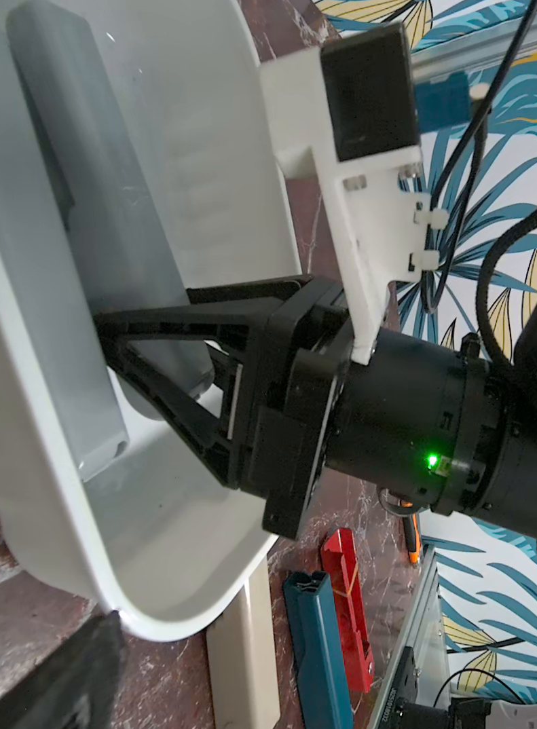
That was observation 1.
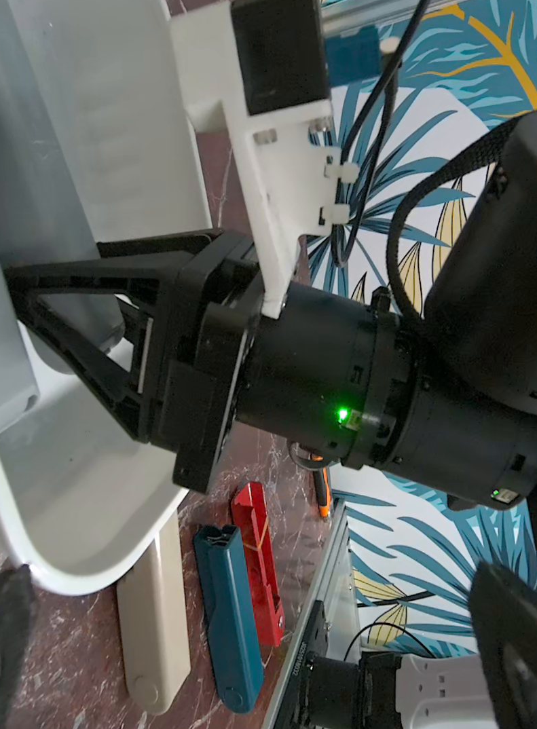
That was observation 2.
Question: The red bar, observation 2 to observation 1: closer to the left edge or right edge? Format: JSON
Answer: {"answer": "right edge"}

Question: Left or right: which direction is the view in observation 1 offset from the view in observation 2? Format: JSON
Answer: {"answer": "left"}

